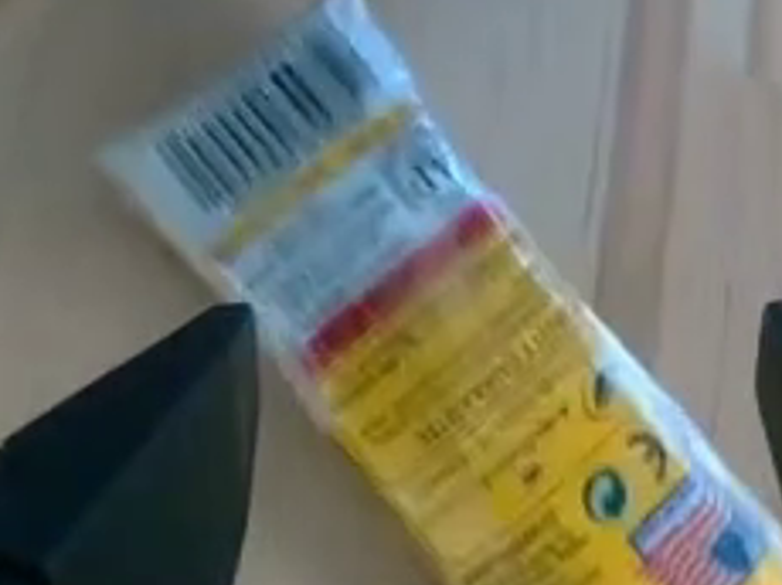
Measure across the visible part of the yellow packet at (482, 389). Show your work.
True span ~ 3.2 cm
Opposite edges: (371, 478), (587, 306)
Span in pixels = sqrt((587 - 371)**2 + (478 - 306)**2) = 276 px
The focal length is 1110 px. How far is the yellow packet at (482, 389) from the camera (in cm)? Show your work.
Depth = focal length * true span / span in pixels = 1110 * 3.2 / 276 = 12.9 cm
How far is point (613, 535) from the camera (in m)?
0.123
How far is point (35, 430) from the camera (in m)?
0.076
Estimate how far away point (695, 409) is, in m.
0.148
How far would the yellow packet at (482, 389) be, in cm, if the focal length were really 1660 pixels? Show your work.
Depth = focal length * true span / span in pixels = 1660 * 3.2 / 276 = 19.2 cm
